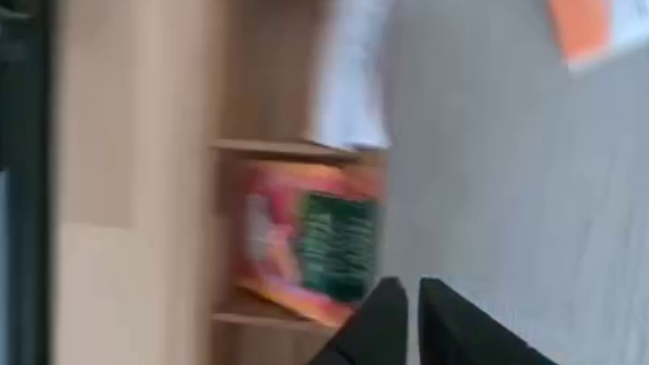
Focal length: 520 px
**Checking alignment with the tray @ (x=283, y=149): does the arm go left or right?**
left

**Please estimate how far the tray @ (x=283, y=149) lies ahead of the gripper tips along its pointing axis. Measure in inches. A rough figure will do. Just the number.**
5

